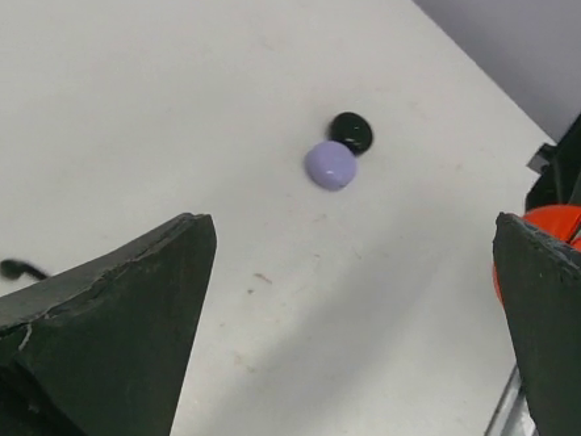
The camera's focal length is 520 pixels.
teleop here, will the black round case located at column 351, row 130 fit between the pads at 0.034 m open?
no
Order the white table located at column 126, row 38 and the black earbud by distance to the camera: which is closest?
the black earbud
Range to the black round case located at column 351, row 130? Round it.
0.53 m
